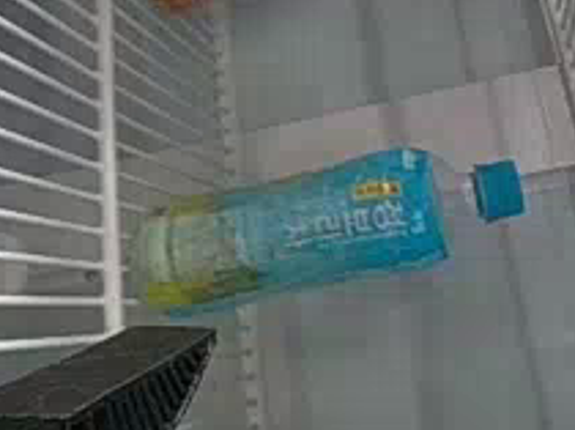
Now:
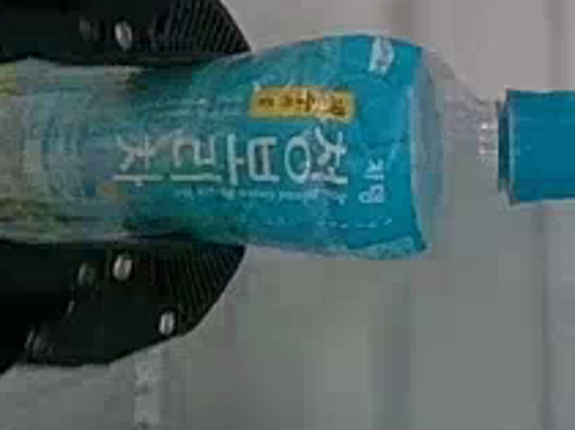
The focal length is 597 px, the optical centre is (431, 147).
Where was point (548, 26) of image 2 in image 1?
[493, 132]
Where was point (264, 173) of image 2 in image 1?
[364, 227]
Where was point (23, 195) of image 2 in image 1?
[233, 265]
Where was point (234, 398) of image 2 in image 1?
out of view
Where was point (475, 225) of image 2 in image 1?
[467, 273]
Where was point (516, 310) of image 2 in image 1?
[505, 327]
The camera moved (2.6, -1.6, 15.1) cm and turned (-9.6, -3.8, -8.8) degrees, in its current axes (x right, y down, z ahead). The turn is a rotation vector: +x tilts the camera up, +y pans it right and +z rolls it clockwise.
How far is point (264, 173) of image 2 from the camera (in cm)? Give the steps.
Match in image 1: (364, 227)
Lens distortion: small
Without the rotation = (364, 227) rotated by (9.6, 3.8, 8.8) degrees = (400, 119)
Shift in x = 400 − 264 = 136 px
Pixels from centre = 400 − 431 = -31 px
Depth = (focal length × move right − pixels from centre × move ahead) ÷ shift = (597 × 2.6 − (-31) × 15.1) ÷ 136 = (1552.2 − (-468.1)) ÷ 136 = 2020.3 ÷ 136 = 14.9 cm
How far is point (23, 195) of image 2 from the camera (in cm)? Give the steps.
Match in image 1: (233, 265)
Lens distortion: small
Without the rotation = (233, 265) rotated by (9.6, 3.8, 8.8) degrees = (271, 135)
Shift in x = 271 − 23 = 248 px
Pixels from centre = 271 − 431 = -160 px
Depth = (focal length × move right − pixels from centre × move ahead) ÷ shift = (597 × 2.6 − (-160) × 15.1) ÷ 248 = (1552.2 − (-2416)) ÷ 248 = 3968.2 ÷ 248 = 16.0 cm
